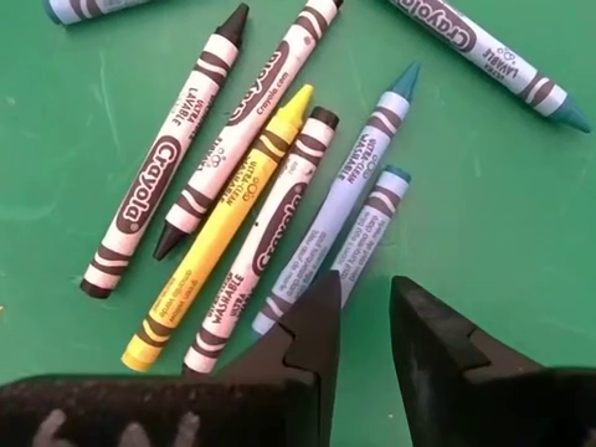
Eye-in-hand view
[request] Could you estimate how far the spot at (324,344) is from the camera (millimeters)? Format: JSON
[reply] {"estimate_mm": 68}
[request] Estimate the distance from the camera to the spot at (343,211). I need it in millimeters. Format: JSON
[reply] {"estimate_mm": 112}
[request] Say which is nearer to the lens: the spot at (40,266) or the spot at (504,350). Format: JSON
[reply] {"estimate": "spot at (504,350)"}
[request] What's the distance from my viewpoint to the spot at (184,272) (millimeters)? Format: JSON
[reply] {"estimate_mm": 113}
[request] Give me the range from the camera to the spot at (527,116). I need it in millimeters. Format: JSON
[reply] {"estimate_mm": 117}
